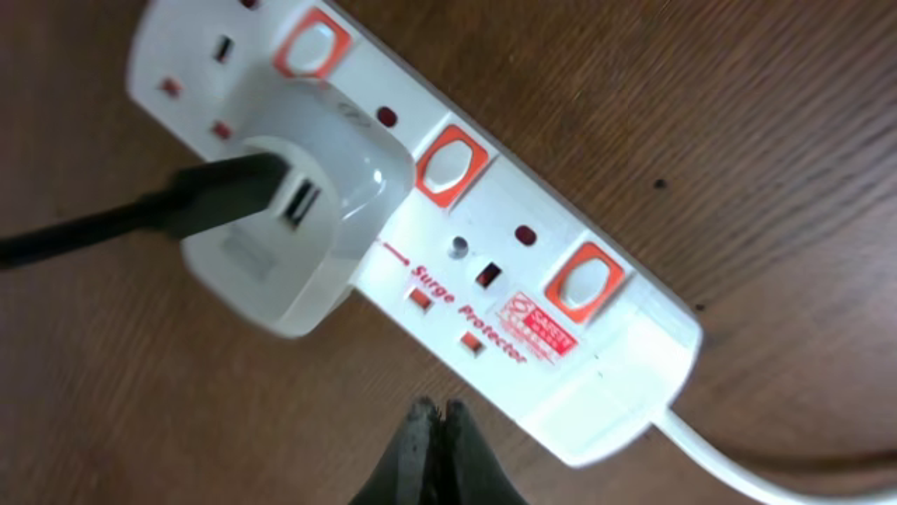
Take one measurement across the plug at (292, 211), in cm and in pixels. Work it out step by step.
Real size: about 6.5 cm
Edges: (234, 309), (356, 107)
Size in the image = sqrt((356 - 234)^2 + (309 - 107)^2) = 236 px
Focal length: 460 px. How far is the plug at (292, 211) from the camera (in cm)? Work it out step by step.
Depth = focal length * real size / size in the image = 460 * 6.5 / 236 = 12.7 cm
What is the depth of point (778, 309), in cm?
15.0
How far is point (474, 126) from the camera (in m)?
0.15
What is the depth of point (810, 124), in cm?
13.4
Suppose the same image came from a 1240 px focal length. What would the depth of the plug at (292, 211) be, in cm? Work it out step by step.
Depth = focal length * real size / size in the image = 1240 * 6.5 / 236 = 34.2 cm
